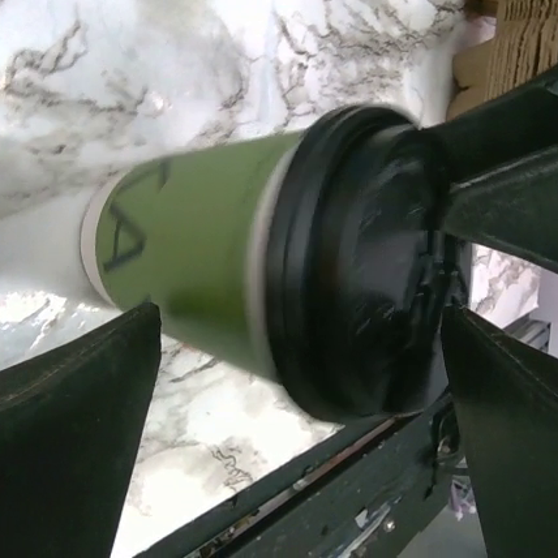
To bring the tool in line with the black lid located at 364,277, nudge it right.
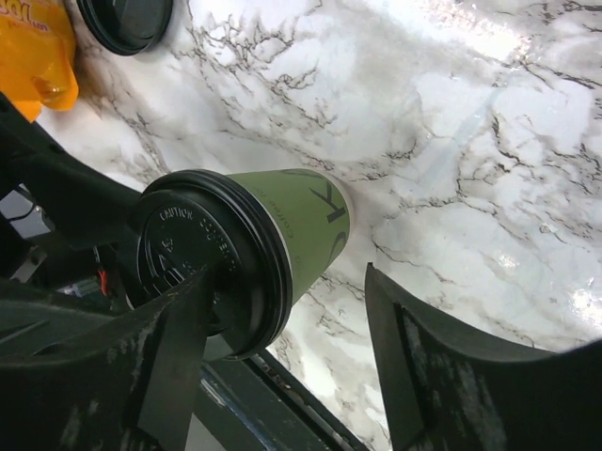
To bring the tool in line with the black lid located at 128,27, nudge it left.
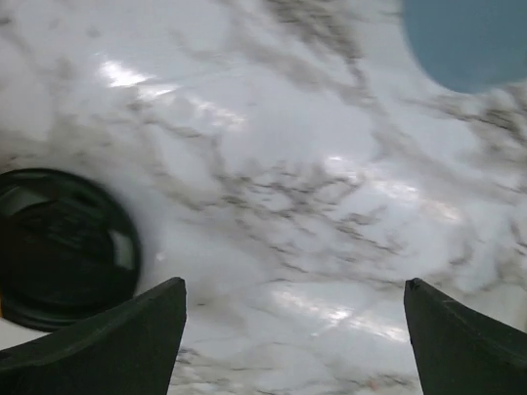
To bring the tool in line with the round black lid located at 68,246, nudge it left.
